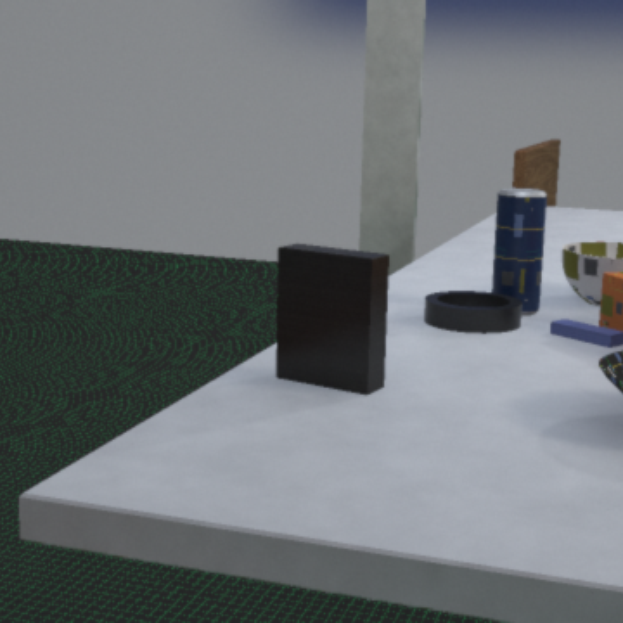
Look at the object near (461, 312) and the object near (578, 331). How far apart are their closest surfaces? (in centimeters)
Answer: 3.5 centimetres
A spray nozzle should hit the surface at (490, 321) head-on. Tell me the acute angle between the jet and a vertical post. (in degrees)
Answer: 90 deg
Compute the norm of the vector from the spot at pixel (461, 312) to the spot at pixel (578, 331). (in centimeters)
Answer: 11.7 centimetres
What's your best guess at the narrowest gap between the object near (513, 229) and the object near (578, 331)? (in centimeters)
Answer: 6.9 centimetres
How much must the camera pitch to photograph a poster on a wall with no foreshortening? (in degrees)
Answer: 12 deg
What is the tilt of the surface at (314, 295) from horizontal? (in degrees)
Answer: 90 deg
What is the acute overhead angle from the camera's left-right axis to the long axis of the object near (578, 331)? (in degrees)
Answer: 50 deg
